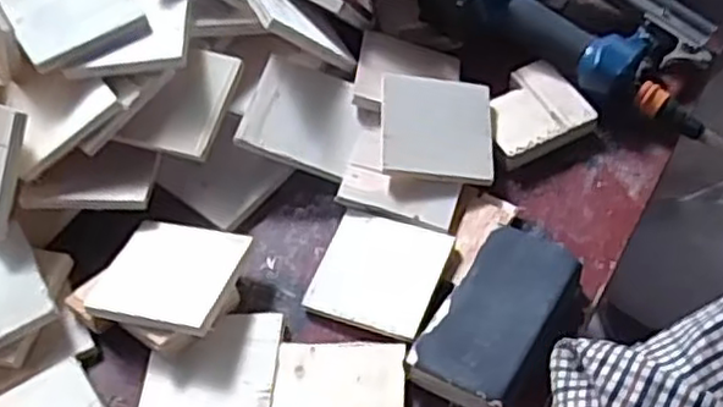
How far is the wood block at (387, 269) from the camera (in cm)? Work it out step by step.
Opposite edges: (323, 255), (434, 294)
True size: about 8.9 cm
Size in pixels = sqrt((434 - 323)^2 + (294 - 255)^2) = 118 px
Focal length: about 800 px
Distance from the camera = focal length * true size / size in pixels = 800 * 8.9 / 118 = 60.3 cm
